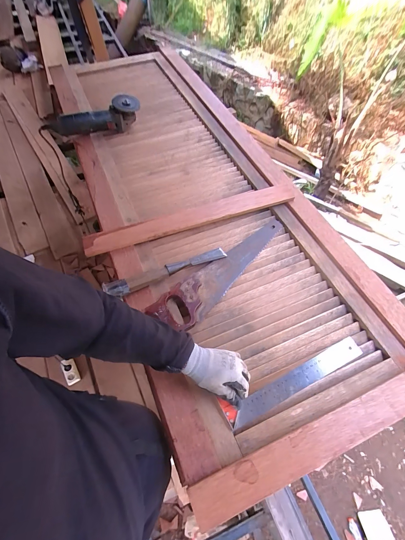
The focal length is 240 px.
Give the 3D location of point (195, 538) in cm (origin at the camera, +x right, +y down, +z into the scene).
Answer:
(-4.2, 151.7, 109.2)

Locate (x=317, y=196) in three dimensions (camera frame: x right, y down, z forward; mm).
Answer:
(1203, -718, 2596)

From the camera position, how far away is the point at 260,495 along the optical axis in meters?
0.327

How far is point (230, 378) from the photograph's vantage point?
400mm

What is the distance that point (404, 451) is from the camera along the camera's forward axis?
136.3 cm

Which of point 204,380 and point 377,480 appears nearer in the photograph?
point 204,380

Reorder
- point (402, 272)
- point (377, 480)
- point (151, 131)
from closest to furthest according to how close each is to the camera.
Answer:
1. point (151, 131)
2. point (377, 480)
3. point (402, 272)

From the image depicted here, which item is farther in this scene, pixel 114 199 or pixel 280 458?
pixel 114 199

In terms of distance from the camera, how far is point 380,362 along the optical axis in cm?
47.1

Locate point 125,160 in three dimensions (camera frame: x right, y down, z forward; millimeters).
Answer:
(-267, -364, 936)

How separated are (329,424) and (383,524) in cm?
169.3

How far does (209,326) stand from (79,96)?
4.004 ft

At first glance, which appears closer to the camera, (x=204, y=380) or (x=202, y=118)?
(x=204, y=380)

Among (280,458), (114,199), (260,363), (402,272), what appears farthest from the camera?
(402,272)

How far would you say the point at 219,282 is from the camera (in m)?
0.606

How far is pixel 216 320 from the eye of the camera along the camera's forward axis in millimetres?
558

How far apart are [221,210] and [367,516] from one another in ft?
6.529

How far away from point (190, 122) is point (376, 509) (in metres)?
2.327

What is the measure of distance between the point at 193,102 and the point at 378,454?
7.535 feet

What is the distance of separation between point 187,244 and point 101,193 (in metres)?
0.346

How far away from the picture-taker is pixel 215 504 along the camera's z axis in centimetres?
32.5

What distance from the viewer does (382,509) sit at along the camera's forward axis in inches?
46.82

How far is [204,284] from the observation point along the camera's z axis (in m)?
0.598
